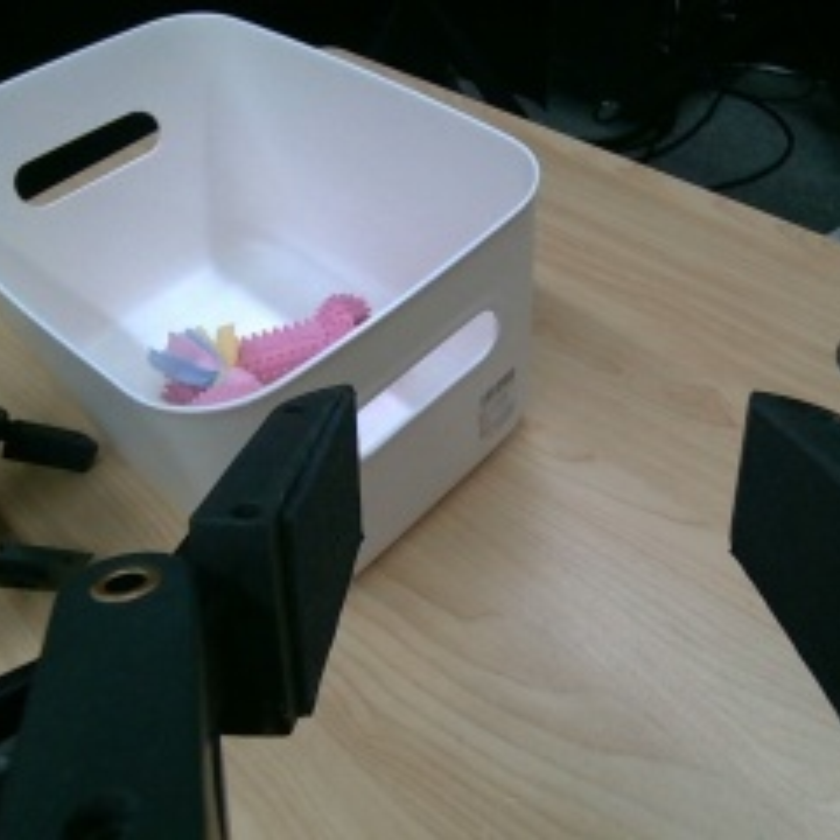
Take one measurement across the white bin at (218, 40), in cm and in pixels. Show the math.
Physical size ~ 28.6 cm
Edges: (87, 47), (473, 467)
Apparent size = sqrt((473 - 87)**2 + (467 - 47)**2) = 570 px
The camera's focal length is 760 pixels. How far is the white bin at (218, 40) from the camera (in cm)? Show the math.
Depth = focal length * physical size / apparent size = 760 * 28.6 / 570 = 38.1 cm
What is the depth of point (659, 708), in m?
0.31
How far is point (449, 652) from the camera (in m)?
0.33
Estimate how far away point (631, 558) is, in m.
0.35
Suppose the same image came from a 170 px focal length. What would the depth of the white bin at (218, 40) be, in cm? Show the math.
Depth = focal length * physical size / apparent size = 170 * 28.6 / 570 = 8.5 cm
